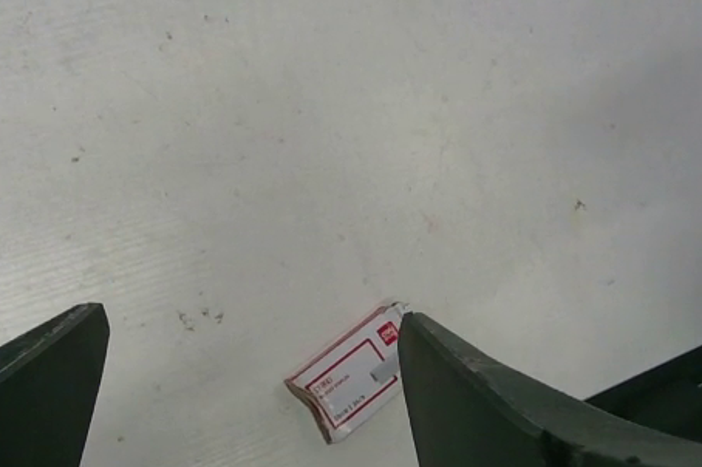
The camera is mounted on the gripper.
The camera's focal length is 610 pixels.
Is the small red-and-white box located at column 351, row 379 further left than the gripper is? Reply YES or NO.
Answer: NO
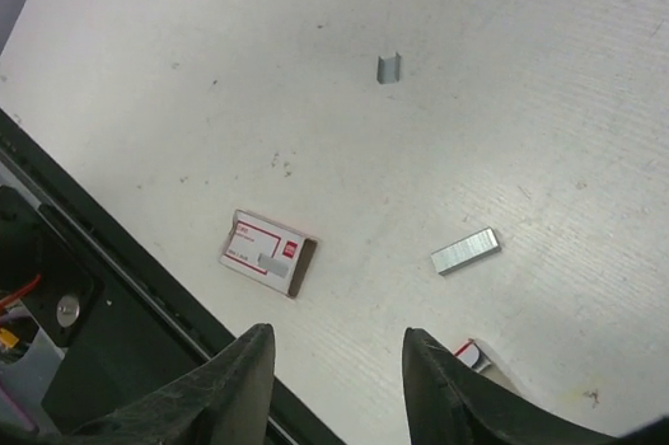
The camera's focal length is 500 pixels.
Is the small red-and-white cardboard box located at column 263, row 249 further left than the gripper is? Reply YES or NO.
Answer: YES
